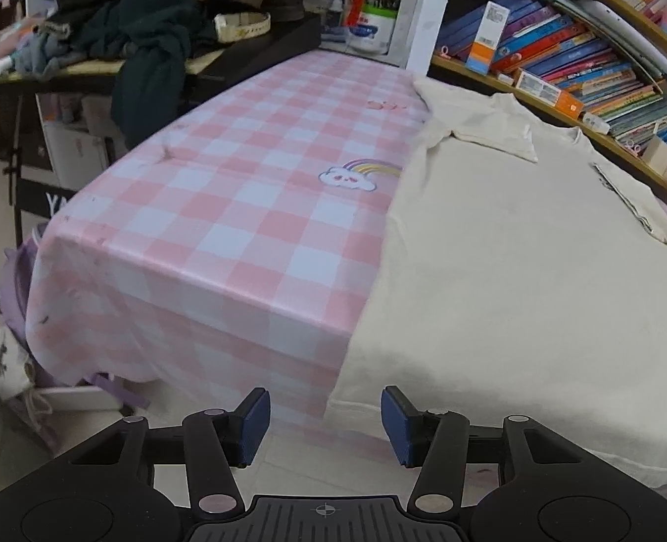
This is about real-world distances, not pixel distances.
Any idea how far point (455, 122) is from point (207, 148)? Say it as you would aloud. Twelve inches
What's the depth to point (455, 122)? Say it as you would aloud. Sixteen inches
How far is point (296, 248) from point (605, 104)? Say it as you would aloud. Thirty inches
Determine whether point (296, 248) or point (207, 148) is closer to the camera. Point (296, 248)
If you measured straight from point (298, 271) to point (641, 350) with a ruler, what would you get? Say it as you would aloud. Ten inches
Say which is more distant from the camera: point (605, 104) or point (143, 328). Point (605, 104)
